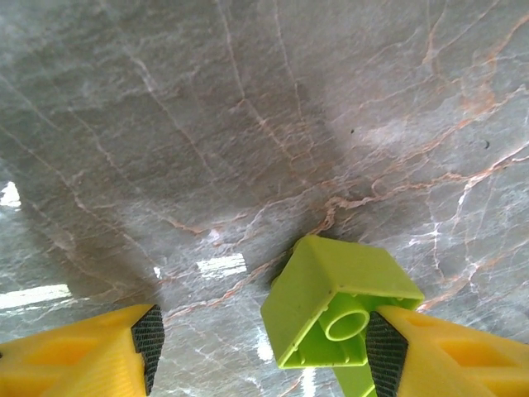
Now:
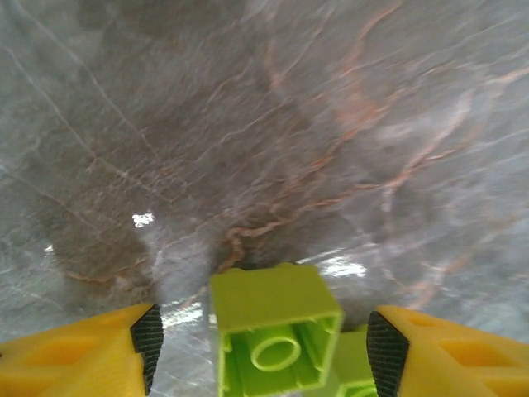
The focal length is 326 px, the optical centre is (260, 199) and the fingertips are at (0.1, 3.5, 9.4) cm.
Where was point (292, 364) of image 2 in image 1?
[351, 337]
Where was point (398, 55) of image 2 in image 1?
out of view
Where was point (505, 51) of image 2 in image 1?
out of view
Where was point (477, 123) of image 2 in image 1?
out of view
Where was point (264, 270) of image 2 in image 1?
[348, 242]
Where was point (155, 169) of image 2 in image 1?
[292, 123]
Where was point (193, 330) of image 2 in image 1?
[257, 295]
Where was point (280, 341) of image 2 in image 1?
[356, 314]
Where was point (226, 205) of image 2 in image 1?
[338, 172]
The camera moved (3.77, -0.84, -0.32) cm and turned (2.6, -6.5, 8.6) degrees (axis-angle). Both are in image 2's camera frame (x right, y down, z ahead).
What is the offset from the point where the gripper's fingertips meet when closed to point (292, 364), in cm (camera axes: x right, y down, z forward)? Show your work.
Same point in image 1: (351, 337)
Lens distortion: small
Without the rotation = (351, 337) rotated by (-2.6, 6.5, -8.6) degrees = (417, 342)
Parallax in x = 417 - 292 = 125 px
Pixels from centre = 417 - 260 = 157 px
Depth = (focal length * move right - pixels from centre * move ahead) / parallax = (326 * 3.77 - 157 * (-0.32)) / 125 = (1229.02 - (-50.24)) / 125 = 1279.26 / 125 = 10.2 cm
Right of the camera = (x - centre x) * depth / focal length = (292 - 260) * 10.2 / 326 = 1.0 cm
Down from the camera = (y - centre y) * depth / focal length = (364 - 199) * 10.2 / 326 = 5.2 cm
Offset = (right, down, depth) - fingertips = (1.0, 5.2, 10.2) - (0.1, 3.5, 9.4) = (0.9, 1.7, 0.8) cm
If I closed now, would that point be between the fingertips? no
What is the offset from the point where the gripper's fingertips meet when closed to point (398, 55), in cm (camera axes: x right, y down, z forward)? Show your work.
Same point in image 1: out of view, so can't triangulate
Estimated depth ~ 7.7 cm
Right of the camera = (x - centre x) * depth / focal length = (398 - 260) * 7.7 / 326 = 3.3 cm
Down from the camera = (y - centre y) * depth / focal length = (55 - 199) * 7.7 / 326 = -3.4 cm
Offset = (right, down, depth) - fingertips = (3.3, -3.4, 7.7) - (0.1, 3.5, 9.4) = (3.2, -6.9, -1.7) cm
If I closed now, would that point be between the fingertips? no
